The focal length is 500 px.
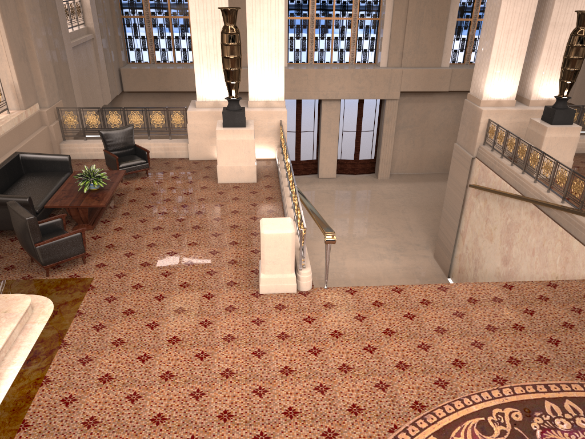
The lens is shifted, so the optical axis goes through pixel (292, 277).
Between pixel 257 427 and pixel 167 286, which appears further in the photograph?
pixel 167 286

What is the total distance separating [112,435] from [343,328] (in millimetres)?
2524

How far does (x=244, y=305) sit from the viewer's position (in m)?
5.79

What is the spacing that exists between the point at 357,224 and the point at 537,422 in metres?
10.7

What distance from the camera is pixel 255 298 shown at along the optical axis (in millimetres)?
5916

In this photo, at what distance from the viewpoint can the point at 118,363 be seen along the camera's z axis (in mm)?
4914

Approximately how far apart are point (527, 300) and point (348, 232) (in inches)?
333

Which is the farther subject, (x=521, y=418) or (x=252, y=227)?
(x=252, y=227)

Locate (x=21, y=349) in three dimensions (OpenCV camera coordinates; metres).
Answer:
(-2.72, 0.73, 5.07)

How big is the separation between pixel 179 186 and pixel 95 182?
1.81 m

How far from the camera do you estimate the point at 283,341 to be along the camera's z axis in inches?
206

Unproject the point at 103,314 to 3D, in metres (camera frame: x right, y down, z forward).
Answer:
(-2.11, 0.41, 5.61)

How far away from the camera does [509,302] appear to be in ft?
19.4

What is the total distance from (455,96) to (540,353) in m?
14.2

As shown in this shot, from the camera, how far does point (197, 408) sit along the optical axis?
4418mm

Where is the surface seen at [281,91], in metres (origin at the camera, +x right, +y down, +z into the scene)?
(-0.22, -3.65, 9.92)

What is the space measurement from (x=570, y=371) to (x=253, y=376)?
3075 mm

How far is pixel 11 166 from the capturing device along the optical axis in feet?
26.0

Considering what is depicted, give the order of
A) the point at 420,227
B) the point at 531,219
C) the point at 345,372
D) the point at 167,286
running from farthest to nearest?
the point at 420,227 > the point at 531,219 > the point at 167,286 > the point at 345,372

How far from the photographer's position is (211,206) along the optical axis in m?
8.22

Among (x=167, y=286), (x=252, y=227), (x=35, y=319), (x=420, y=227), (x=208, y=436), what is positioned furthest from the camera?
(x=420, y=227)

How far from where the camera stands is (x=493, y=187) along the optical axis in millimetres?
9837

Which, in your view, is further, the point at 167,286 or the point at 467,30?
the point at 467,30
